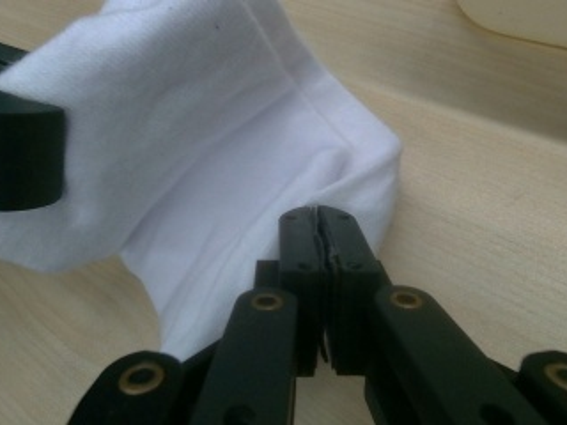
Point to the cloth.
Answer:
(195, 151)

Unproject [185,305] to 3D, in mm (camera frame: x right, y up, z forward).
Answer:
(-27, -26, 106)

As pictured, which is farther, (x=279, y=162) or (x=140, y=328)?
(x=140, y=328)

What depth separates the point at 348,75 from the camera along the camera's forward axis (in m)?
0.147

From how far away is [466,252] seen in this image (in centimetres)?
12.2

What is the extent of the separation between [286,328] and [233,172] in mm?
52

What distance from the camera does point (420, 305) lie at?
0.067 metres

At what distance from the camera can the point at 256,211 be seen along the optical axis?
105 millimetres

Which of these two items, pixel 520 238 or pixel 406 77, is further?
pixel 406 77

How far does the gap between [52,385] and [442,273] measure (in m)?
0.151

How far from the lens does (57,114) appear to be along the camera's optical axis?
0.070 meters

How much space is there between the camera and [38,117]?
67 millimetres

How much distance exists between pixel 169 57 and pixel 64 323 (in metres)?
0.123

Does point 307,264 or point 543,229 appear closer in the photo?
point 307,264

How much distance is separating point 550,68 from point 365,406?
4.93 inches

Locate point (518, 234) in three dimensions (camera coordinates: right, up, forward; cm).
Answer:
(7.2, -0.7, 11.9)

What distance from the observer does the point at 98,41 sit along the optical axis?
0.234 feet

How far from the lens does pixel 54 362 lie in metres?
0.151
